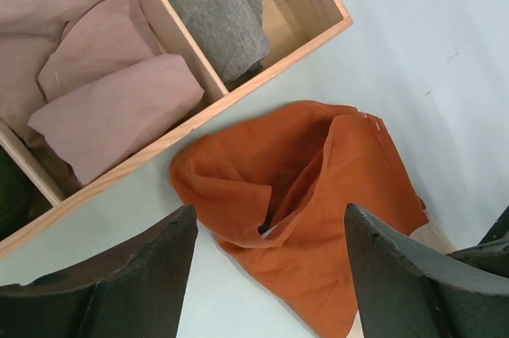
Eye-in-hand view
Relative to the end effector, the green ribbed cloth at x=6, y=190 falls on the left.
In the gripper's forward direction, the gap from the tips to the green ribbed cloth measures 2.5 cm.
